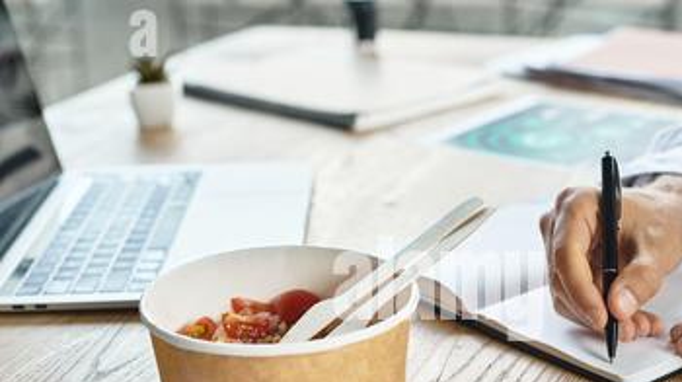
camera range to the open notebook at (534, 326) (meters)	1.10
est. distance the kraft paper bowl at (279, 369) to the black pen at (610, 240) (meters)	0.24
the open notebook at (534, 326) / the teal printed document at (560, 131) distance (meters)	0.47
the kraft paper bowl distance to camera (meters)	0.95
camera depth of the spot at pixel (47, 326) (meters)	1.13
farther of the teal printed document at (560, 131) and the spot at pixel (330, 277)	teal printed document at (560, 131)
